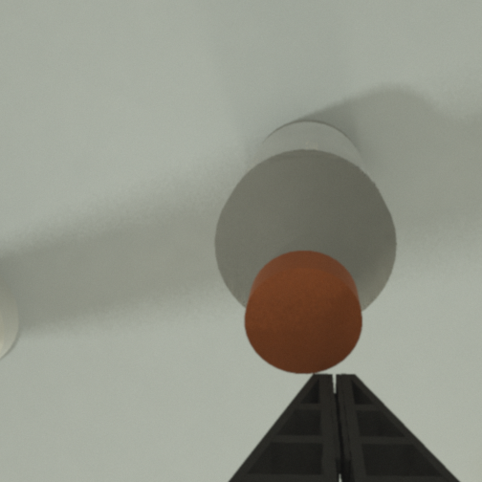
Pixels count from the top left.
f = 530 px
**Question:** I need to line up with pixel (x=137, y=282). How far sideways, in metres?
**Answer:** 0.113 m left.

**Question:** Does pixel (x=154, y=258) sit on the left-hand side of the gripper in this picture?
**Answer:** Yes.

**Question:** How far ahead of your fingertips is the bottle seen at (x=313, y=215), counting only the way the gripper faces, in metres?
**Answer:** 0.030 m.

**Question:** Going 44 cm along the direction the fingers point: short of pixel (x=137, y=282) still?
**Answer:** No.

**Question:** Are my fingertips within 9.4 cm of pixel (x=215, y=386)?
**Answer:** No.

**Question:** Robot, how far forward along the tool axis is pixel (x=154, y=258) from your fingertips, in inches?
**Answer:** 7.4 in.

